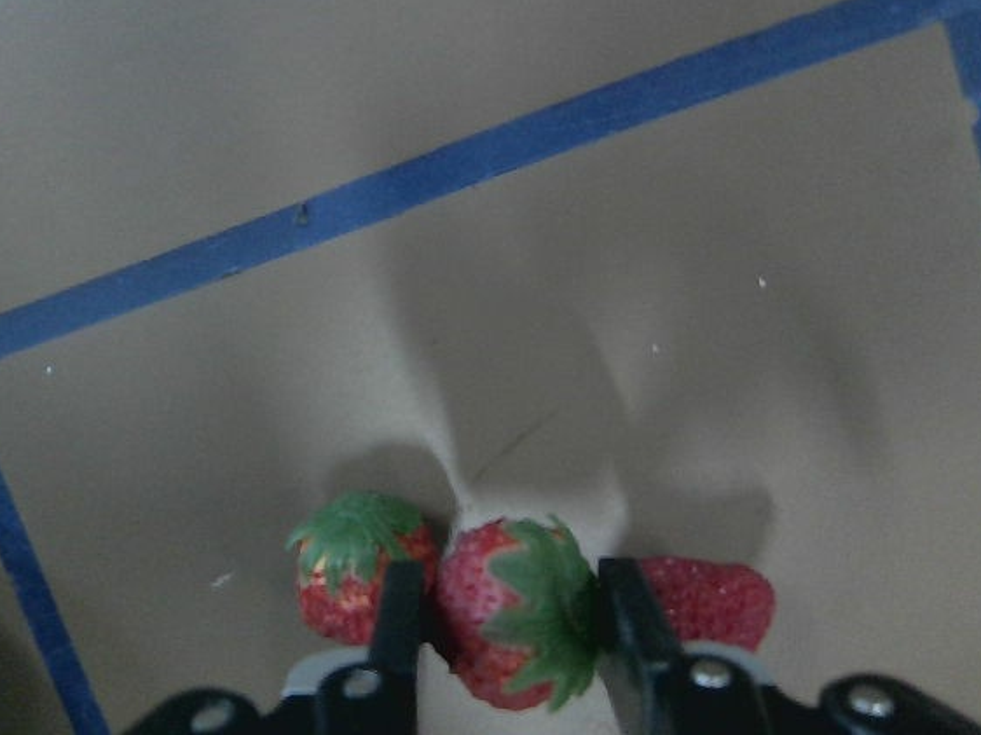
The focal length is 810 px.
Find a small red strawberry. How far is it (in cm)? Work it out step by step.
Pixel: (351, 538)
Edges: (300, 613), (418, 512)
Apparent size = sqrt((418 - 300)**2 + (613 - 512)**2) = 155 px
Real size ~ 3.1 cm
Distance from the camera = focal length * real size / apparent size = 810 * 3.1 / 155 = 16.2 cm
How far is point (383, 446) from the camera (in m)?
0.184
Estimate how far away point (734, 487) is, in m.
0.175
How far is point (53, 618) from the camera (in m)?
0.203
